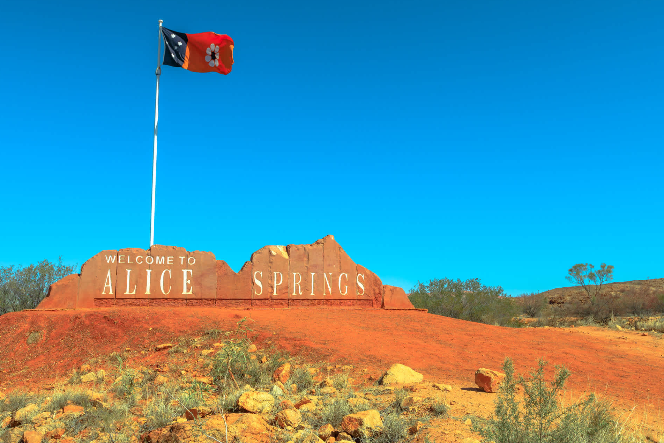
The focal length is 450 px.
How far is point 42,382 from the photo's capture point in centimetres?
833

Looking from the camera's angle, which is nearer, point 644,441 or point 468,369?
point 644,441

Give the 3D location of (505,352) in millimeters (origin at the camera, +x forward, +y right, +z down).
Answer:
(10123, 3793, 2874)

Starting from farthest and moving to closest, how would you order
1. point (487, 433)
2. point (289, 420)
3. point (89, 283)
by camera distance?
point (89, 283), point (289, 420), point (487, 433)

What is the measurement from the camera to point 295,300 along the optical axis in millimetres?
14283

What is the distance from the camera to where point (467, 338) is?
11.3m

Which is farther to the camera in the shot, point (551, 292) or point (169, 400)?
point (551, 292)

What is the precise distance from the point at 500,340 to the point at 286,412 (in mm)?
7877

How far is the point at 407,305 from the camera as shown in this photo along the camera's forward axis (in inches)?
600

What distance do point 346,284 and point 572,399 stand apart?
972 cm

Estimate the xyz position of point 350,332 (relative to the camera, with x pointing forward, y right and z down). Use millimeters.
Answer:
(10794, 429, 2638)

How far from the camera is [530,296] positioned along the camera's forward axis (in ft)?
102

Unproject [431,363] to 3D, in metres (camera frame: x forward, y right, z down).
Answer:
(8.86, 1.91, 2.74)

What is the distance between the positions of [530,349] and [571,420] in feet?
22.5

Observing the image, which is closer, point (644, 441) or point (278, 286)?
point (644, 441)

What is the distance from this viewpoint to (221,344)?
9.40 m

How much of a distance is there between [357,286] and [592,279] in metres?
27.0

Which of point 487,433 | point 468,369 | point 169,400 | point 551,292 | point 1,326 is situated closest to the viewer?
point 487,433

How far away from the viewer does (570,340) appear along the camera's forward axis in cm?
1215

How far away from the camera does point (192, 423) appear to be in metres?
4.62

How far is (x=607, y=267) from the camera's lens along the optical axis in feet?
111

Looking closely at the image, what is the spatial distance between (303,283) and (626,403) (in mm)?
9332

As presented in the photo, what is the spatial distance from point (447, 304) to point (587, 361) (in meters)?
9.58
